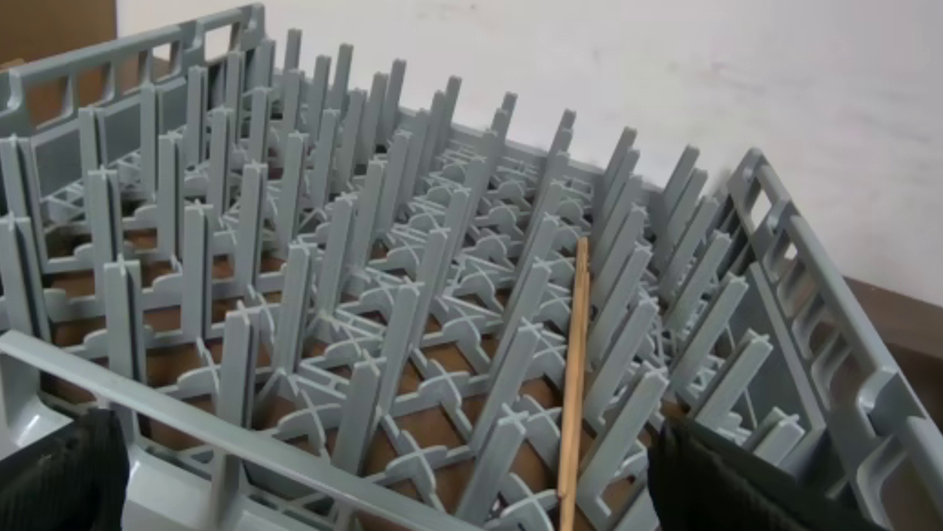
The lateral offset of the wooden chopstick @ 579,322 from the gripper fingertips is 12 cm right.
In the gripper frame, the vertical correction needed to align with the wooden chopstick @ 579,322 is 14 cm down.
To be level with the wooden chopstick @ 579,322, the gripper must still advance 24 cm.
